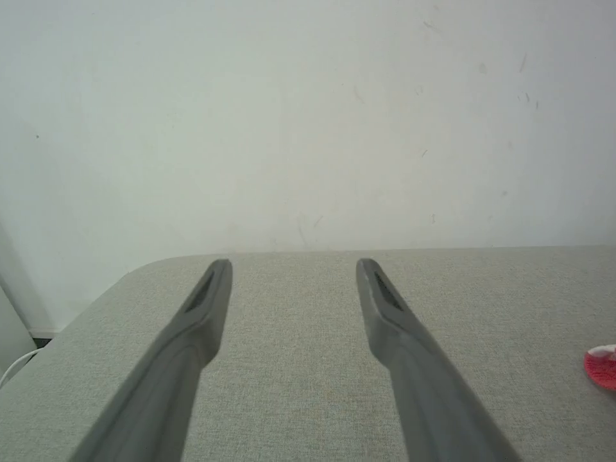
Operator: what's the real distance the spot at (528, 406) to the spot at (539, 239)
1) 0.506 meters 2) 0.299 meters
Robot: 1
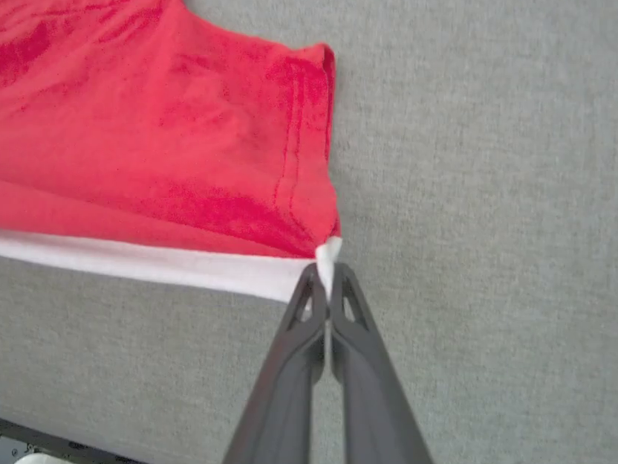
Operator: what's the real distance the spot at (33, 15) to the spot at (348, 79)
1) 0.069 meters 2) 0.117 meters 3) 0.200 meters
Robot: 3
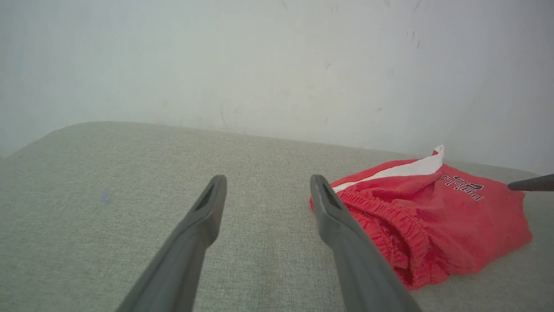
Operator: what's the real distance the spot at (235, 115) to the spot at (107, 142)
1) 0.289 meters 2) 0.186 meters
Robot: 1
